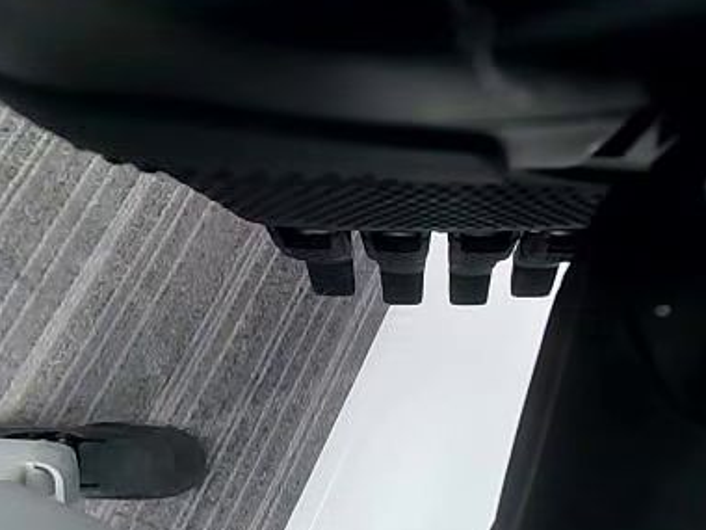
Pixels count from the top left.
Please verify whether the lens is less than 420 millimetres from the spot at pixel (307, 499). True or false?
False.
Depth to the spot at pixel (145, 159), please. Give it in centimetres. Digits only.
6.7
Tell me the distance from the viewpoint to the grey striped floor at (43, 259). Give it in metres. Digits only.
0.594
